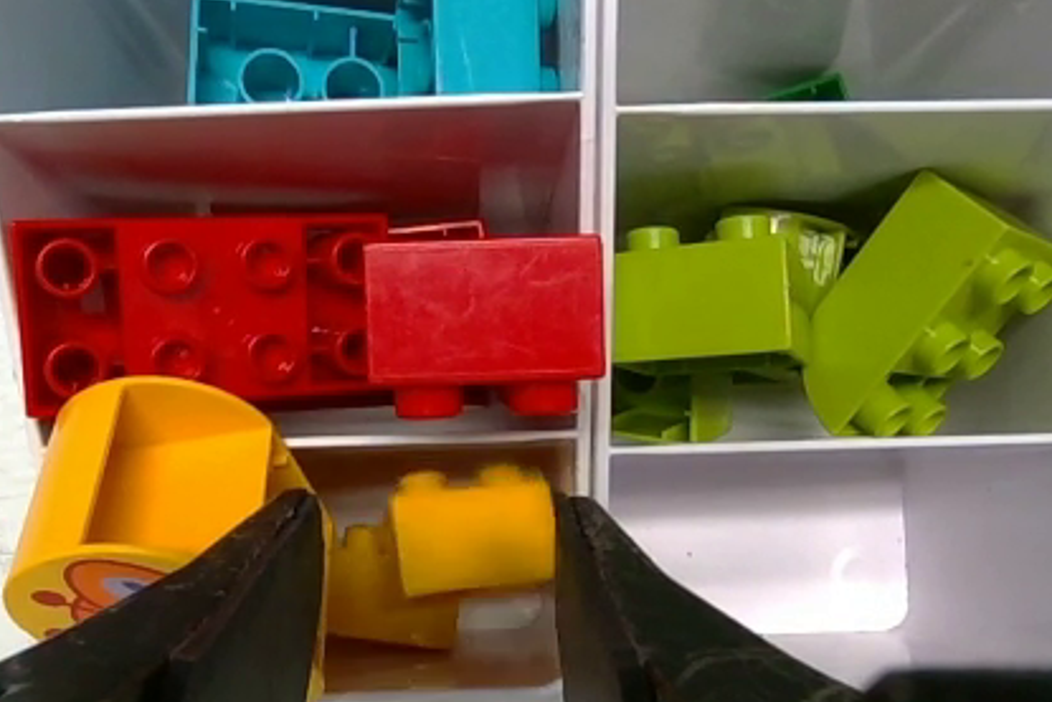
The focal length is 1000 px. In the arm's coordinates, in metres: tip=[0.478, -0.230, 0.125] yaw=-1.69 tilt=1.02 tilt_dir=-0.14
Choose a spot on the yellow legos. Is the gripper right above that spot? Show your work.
Yellow legos: at (470, 528)
Going straight down, the gripper lands at: (438, 521)
Offset right in the picture ≈ 0.005 m
Offset up in the picture ≈ -0.001 m
Picture right, in the arm's axes = (cos(yaw), sin(yaw)) = (cos(-1.69), sin(-1.69)) = (-0.119, -0.993)
Picture up, in the arm's axes = (-sin(yaw), cos(yaw)) = (0.993, -0.119)
Move = offset right × picture right + offset up × picture up = 0.005 × (-0.119, -0.993) + (-0.001) × (0.993, -0.119) = (-0.002, -0.005) m
Target = tip + move = (0.478, -0.230) + (-0.002, -0.005) = (0.476, -0.235) m
Distance to move = √((-0.002)² + (-0.005)²) = 0.005 m
Lined up (within 0.02 m)? 0.005 < 0.02, so yes
